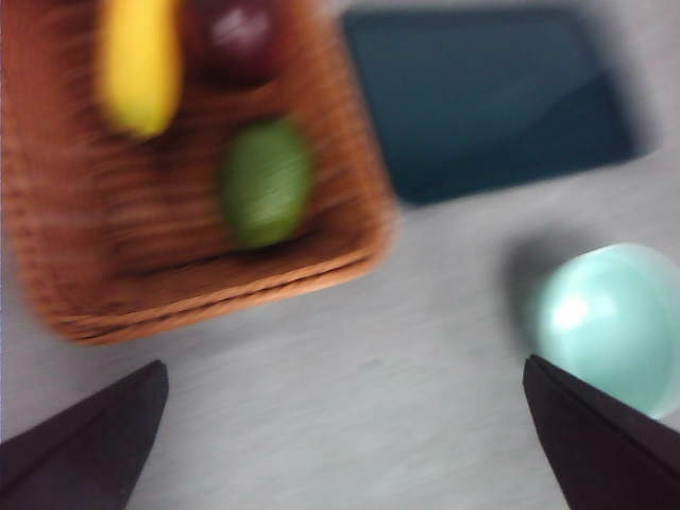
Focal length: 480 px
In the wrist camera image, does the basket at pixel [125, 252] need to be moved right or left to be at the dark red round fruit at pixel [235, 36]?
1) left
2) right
2
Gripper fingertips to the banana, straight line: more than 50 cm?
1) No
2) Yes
1
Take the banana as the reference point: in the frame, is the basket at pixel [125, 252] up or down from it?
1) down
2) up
1
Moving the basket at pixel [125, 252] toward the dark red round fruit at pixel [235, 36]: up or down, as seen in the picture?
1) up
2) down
1
